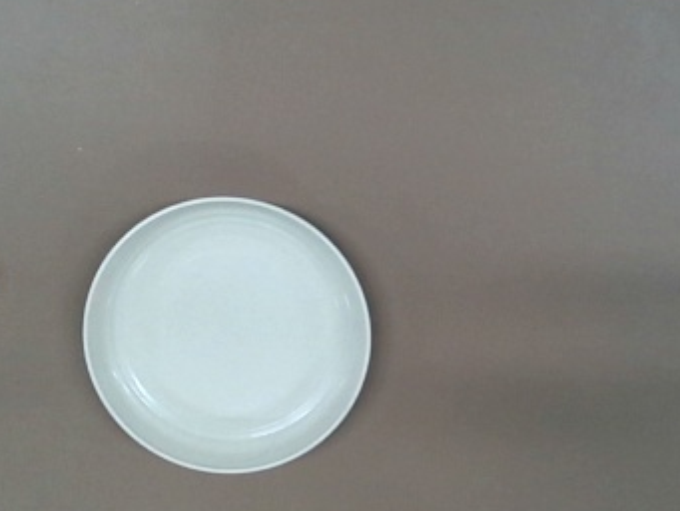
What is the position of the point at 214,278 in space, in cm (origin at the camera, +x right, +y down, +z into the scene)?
(-8.9, 1.6, 54.4)

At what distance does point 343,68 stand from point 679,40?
226 millimetres

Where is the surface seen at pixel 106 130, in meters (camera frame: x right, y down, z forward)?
(-0.161, -0.086, 0.527)

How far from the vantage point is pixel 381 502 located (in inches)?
23.04

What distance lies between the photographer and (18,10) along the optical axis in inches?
20.08

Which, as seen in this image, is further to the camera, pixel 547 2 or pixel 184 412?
pixel 184 412

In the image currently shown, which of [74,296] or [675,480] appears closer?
[74,296]

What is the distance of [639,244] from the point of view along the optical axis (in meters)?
0.552

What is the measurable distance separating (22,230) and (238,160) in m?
0.162

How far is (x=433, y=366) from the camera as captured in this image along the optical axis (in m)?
0.565

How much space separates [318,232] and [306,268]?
32 millimetres

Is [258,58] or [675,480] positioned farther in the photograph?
[675,480]

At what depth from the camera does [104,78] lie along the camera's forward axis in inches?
20.47

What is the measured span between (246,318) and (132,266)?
0.088 m

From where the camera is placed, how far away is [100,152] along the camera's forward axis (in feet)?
1.737

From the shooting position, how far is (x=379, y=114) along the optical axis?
53.0 centimetres

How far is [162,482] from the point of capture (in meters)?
0.578

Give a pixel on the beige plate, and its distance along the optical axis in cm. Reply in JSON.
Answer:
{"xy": [230, 334], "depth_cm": 55.3}
